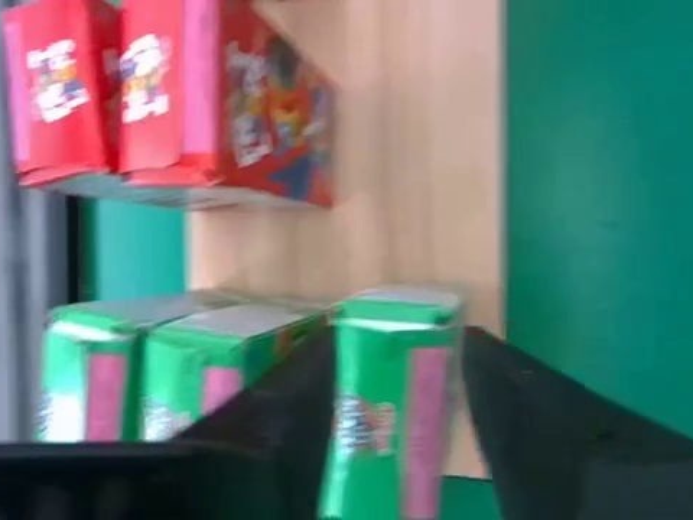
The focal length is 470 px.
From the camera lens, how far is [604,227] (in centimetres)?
27.3

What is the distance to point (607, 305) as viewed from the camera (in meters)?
0.274

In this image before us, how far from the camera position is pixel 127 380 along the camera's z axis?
172mm

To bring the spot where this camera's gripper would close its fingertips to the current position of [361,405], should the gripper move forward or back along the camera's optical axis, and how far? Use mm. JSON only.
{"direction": "forward", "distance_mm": 32}

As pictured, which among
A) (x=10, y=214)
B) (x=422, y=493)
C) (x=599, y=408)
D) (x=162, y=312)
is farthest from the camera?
(x=10, y=214)

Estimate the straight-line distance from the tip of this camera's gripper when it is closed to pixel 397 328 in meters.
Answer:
0.031

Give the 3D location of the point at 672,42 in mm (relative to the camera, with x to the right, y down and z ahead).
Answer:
(185, -123, 260)

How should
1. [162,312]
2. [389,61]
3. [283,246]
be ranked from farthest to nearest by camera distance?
1. [283,246]
2. [389,61]
3. [162,312]

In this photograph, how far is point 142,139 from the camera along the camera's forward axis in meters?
0.164

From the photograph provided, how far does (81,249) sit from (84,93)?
9.81 inches

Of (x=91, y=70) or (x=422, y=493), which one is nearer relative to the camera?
(x=422, y=493)

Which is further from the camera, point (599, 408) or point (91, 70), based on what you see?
point (91, 70)

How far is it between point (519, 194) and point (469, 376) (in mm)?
214

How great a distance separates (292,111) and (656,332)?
0.786 feet

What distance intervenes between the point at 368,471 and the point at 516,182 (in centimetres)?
20.9

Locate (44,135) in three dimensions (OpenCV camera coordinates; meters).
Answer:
(-0.113, -0.047, 0.176)

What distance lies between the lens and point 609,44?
10.59 inches

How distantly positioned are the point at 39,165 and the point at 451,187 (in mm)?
188

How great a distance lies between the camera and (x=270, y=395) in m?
0.071

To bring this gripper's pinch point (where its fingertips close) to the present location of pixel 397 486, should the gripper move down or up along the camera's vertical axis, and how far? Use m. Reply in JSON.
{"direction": "down", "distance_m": 0.048}

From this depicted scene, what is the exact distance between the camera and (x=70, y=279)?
0.376 m

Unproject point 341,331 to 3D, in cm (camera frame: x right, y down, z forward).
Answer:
(-0.2, 2.2, 14.5)

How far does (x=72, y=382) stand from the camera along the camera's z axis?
0.172 m

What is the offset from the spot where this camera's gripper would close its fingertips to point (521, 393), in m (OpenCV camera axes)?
(0.015, 0.001, -0.035)

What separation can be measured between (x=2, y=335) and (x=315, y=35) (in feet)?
1.263

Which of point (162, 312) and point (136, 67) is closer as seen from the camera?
point (136, 67)

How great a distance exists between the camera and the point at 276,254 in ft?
0.932
